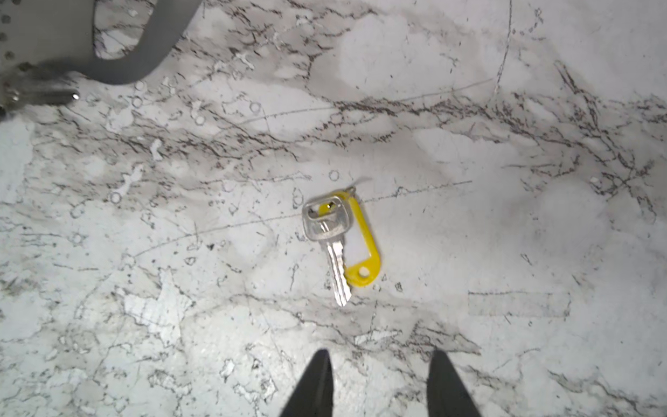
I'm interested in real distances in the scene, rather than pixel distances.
The straight-line distance between pixel column 277, row 306 and pixel column 504, row 221 is 5.1 inches.
By my estimate, pixel column 13, row 185 is 8.2 inches from the camera.
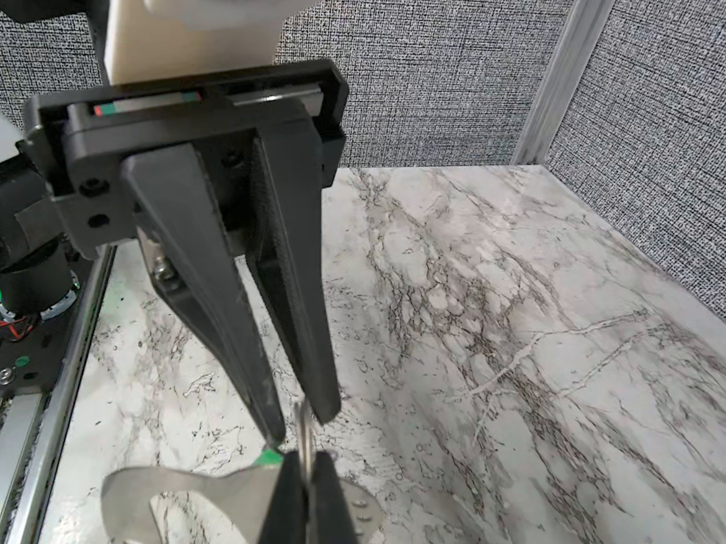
The straight-line distance between pixel column 136, row 74 and pixel column 362, row 398 is 12.8 inches.
By my estimate, pixel column 658, row 168 is 25.6 inches from the camera.
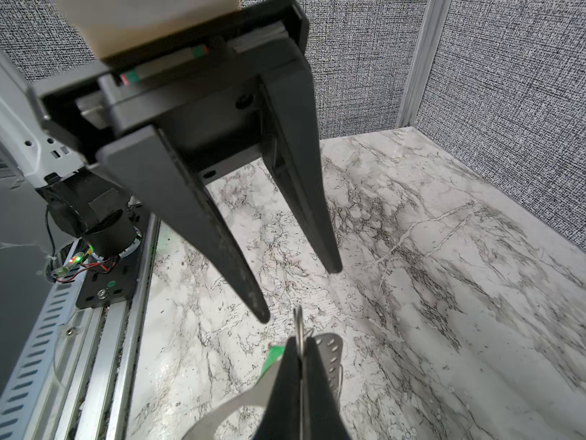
The straight-line distance between pixel column 138, row 282 and pixel column 298, row 100 is 15.7 inches.
By my estimate, pixel column 572, row 132 is 16.5 inches from the camera.
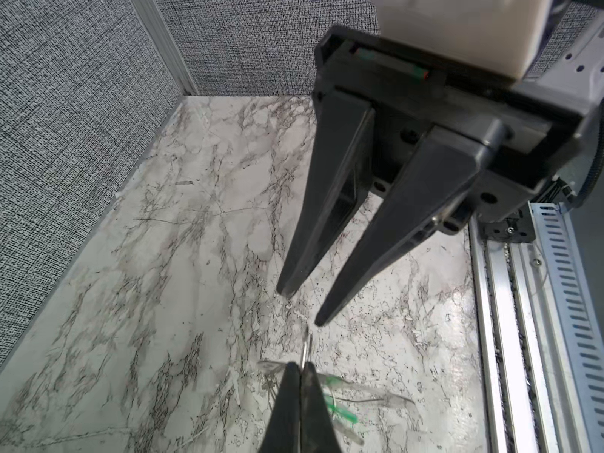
The straight-line distance between pixel column 372, row 97 and pixel column 128, row 323 is 19.1 inches.
By my estimate, pixel column 270, row 261 is 16.9 inches from the camera.
